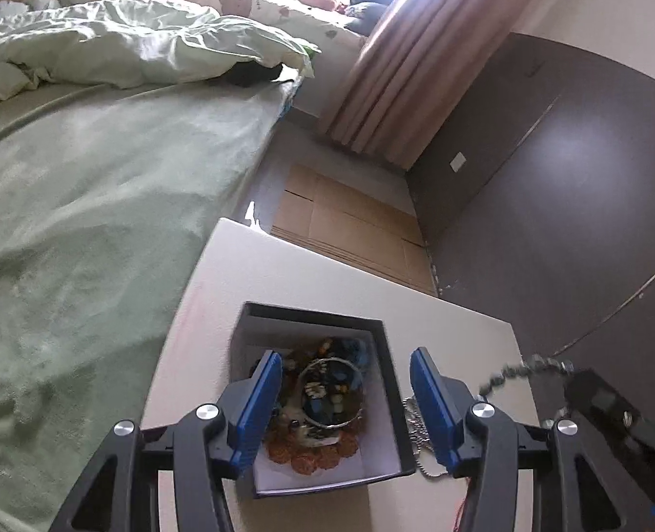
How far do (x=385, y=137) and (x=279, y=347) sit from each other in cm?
161.9

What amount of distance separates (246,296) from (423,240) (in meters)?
1.263

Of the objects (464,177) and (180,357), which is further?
(464,177)

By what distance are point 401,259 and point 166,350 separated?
1099 mm

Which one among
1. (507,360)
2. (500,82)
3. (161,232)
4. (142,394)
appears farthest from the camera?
(500,82)

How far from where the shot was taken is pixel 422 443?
0.224 metres

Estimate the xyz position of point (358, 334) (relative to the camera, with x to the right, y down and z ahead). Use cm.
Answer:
(2.3, 5.1, 21.7)

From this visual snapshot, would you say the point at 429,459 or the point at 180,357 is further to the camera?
the point at 429,459

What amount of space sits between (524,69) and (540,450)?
1544 mm

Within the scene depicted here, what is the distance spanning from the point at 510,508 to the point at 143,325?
23.4 cm

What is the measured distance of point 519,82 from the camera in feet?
3.126

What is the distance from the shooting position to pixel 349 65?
1354mm

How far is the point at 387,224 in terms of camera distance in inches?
52.68

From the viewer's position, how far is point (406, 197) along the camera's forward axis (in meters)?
1.622

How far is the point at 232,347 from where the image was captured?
0.678 ft

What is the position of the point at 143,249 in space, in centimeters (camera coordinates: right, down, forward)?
(-16.3, -1.6, 23.0)

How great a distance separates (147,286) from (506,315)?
0.916 meters

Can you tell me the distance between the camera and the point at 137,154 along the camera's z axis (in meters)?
0.297

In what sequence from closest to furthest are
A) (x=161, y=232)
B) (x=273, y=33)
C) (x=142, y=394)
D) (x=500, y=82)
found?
(x=142, y=394)
(x=161, y=232)
(x=273, y=33)
(x=500, y=82)

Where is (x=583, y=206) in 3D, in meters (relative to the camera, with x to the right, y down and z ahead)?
(0.726, -0.180, 0.609)

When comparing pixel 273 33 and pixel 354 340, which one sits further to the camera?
pixel 273 33

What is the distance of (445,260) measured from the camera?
1.188 meters

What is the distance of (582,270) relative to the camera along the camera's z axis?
0.579m
